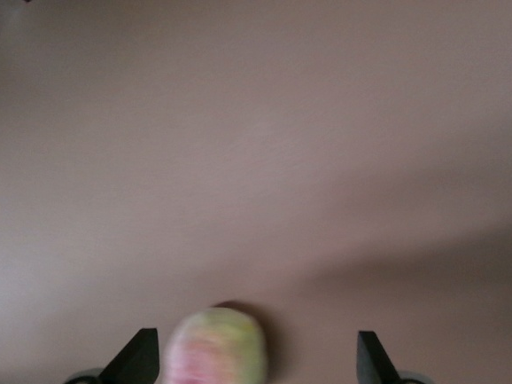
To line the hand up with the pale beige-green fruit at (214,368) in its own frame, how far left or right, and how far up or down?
1.3 inches to the left, 2.0 inches down.
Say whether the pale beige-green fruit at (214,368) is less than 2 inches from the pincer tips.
No.
